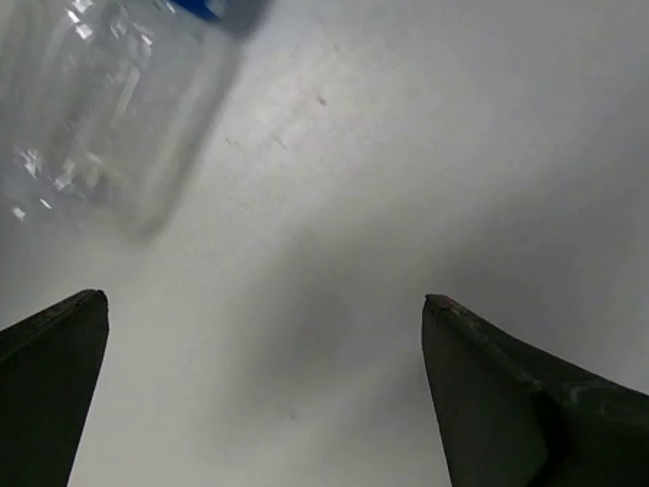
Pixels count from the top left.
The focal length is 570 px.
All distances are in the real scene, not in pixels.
How far apart, point to point, are pixel (546, 374) and pixel (465, 219)? Tell me briefly.
~0.139m

Out of pixel (546, 374) and pixel (623, 84), which one is the farther away? Tell me briefly.
It's pixel (623, 84).

Need depth of pixel (465, 219) from the camera. Tell me briefly.
Roughly 0.227m from the viewpoint.

What is the direct line distance between pixel (55, 102) and pixel (517, 5)? Tell me briefly.
~0.195m

Which is the closer of the two, pixel (488, 332) or pixel (395, 365)? Tell me briefly.
Pretty sure it's pixel (488, 332).

